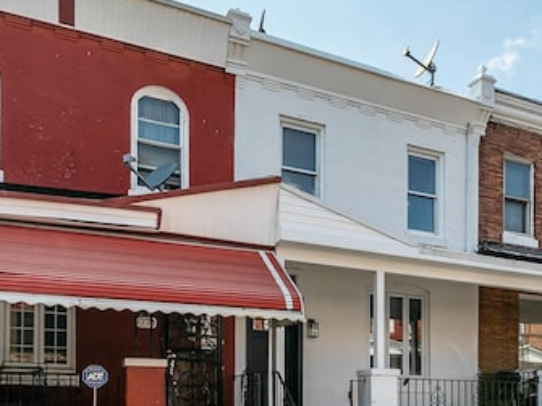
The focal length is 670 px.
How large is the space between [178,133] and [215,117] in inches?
26.4

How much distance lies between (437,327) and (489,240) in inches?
85.2

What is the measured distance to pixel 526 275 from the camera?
1123 cm

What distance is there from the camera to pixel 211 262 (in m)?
8.62

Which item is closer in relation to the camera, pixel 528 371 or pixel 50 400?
pixel 50 400

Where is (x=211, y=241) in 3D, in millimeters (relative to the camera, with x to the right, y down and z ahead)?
(-798, 527, 9128)

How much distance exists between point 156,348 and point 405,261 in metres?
4.01

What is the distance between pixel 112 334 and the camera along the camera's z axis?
10109 mm

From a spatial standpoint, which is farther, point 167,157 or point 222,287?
point 167,157

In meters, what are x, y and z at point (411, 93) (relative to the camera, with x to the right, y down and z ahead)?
(2.68, -2.09, 12.59)

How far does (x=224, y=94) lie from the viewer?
11.4m

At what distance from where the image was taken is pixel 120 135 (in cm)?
1074

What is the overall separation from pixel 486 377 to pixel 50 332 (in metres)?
7.92

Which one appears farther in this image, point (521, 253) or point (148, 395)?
point (521, 253)

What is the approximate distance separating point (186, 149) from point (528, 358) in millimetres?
8109

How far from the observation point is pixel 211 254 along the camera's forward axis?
348 inches

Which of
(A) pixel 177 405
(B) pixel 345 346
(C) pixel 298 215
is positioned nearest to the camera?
(A) pixel 177 405

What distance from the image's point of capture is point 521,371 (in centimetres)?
1287

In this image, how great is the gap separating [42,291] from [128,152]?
3933mm

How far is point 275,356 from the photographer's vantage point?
9313 millimetres

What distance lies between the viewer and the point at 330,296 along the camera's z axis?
38.2 feet

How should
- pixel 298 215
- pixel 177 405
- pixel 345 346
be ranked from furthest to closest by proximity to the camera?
pixel 345 346 > pixel 298 215 > pixel 177 405

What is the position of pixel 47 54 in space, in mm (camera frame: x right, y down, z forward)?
(-3322, -2224, 10404)
